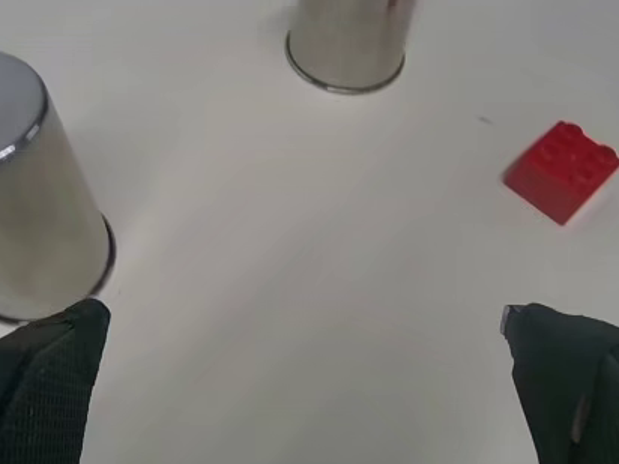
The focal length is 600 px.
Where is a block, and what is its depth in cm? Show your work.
Pixel: (564, 168)
Edge pixels: (531, 202), (591, 139)
Apparent size = sqrt((591 - 531)^2 + (202 - 139)^2) = 87 px
Physical size ≈ 3.6 cm
Distance from the camera = focal length * physical size / apparent size = 600 * 3.6 / 87 = 24.8 cm
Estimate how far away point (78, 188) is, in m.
0.200
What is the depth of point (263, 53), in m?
0.284
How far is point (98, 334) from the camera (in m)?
0.098
